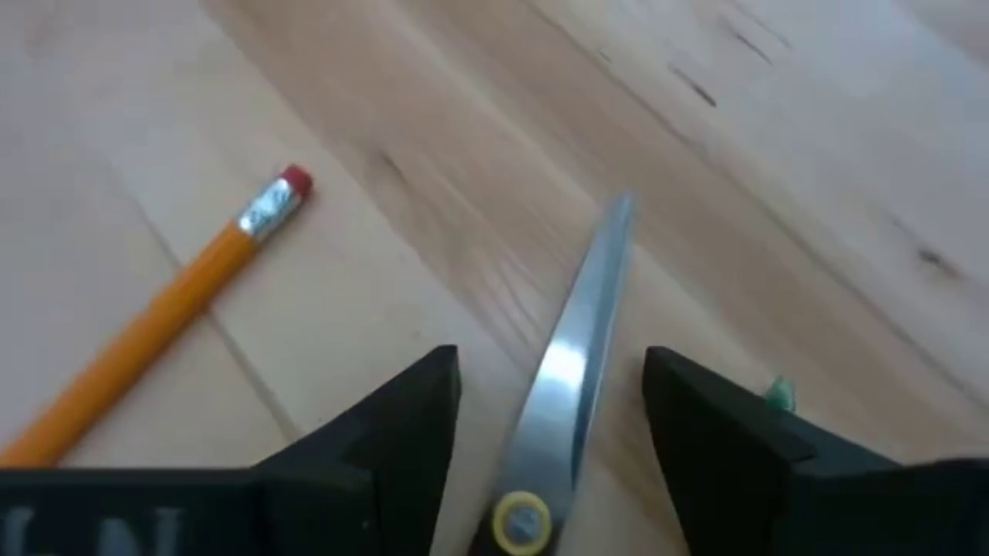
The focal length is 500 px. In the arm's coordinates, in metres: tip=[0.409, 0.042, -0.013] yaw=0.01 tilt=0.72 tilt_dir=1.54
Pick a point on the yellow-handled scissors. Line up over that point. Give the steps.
Yellow-handled scissors: at (560, 383)
Going straight down, the gripper lands at: (548, 359)
Gap right in the picture ≈ 0.002 m
Gap up in the picture ≈ -0.005 m
Picture right, in the arm's axes = (cos(yaw), sin(yaw)) = (cos(0.01), sin(0.01)) = (1.000, 0.010)
Picture up, in the arm's axes = (-sin(yaw), cos(yaw)) = (-0.010, 1.000)
Move = gap right * picture right + gap up * picture up = 0.002 * (1.000, 0.010) + (-0.005) * (-0.010, 1.000) = (0.002, -0.005) m
Goal = tip + move = (0.409, 0.042) + (0.002, -0.005) = (0.411, 0.037) m
Length of the move = sqrt(0.002^2 + (-0.005)^2) = 0.005 m
Lined up to begin with (within 0.02 m)? 0.005 < 0.02, so yes
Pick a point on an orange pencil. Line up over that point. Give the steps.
Orange pencil: at (163, 322)
Going straight down, the gripper lands at: (548, 359)
Gap right in the picture ≈ -0.081 m
Gap up in the picture ≈ 0.006 m
Picture right, in the arm's axes = (cos(yaw), sin(yaw)) = (cos(0.01), sin(0.01)) = (1.000, 0.010)
Picture up, in the arm's axes = (-sin(yaw), cos(yaw)) = (-0.010, 1.000)
Move = gap right * picture right + gap up * picture up = -0.081 * (1.000, 0.010) + 0.006 * (-0.010, 1.000) = (-0.081, 0.005) m
Goal = tip + move = (0.409, 0.042) + (-0.081, 0.005) = (0.328, 0.047) m
Length of the move = sqrt((-0.081)^2 + 0.005^2) = 0.081 m
Lined up to begin with (within 0.02 m)? 0.081 >= 0.02, so no
